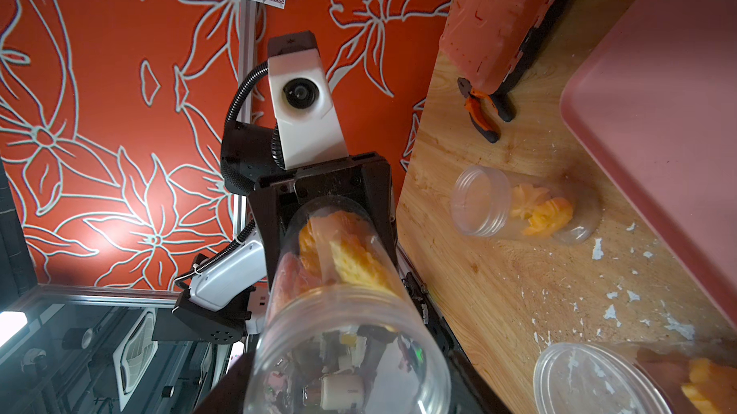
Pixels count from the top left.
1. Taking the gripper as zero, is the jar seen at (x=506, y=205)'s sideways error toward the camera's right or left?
right
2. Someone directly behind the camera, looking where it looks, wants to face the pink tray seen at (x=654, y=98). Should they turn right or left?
right
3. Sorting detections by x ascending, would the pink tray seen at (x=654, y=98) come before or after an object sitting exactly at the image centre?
after
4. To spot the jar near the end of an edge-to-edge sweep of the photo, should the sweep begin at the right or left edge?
left
